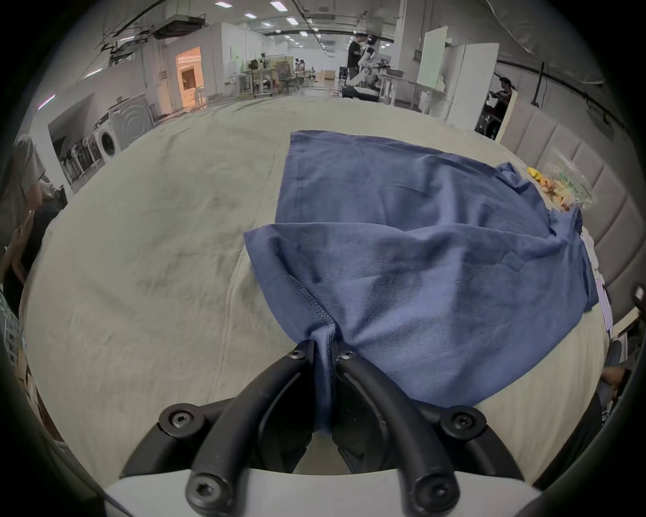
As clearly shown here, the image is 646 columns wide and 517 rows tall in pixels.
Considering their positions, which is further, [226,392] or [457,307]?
[457,307]

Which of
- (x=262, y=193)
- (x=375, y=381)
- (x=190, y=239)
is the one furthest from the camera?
(x=262, y=193)

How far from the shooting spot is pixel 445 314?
0.322ft

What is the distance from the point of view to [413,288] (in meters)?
0.113

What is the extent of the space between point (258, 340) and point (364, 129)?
0.379 meters

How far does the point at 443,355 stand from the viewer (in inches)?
3.44

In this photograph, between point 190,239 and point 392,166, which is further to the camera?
point 392,166

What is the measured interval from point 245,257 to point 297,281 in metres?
0.042

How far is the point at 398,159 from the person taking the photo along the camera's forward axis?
0.223 m

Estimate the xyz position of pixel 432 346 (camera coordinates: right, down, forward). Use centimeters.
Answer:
(6.2, 5.0, 9.1)

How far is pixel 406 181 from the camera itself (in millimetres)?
187

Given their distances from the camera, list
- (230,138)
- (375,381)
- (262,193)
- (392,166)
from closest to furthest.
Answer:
(375,381)
(262,193)
(392,166)
(230,138)

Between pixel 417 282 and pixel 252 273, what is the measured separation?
10.7cm

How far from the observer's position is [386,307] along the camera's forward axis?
10.7cm

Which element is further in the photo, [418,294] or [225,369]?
[418,294]

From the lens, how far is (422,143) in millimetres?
304

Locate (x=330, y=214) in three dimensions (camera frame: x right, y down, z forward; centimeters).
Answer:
(0.6, -3.6, 15.1)

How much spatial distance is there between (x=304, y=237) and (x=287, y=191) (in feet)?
0.203

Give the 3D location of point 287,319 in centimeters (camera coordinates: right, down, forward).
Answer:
(-2.0, 3.4, 10.3)

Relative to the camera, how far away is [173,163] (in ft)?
0.722

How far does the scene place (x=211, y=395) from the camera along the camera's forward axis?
0.074 m

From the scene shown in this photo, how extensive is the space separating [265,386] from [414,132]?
20.11 inches

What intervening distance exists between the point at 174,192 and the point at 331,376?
24.2cm
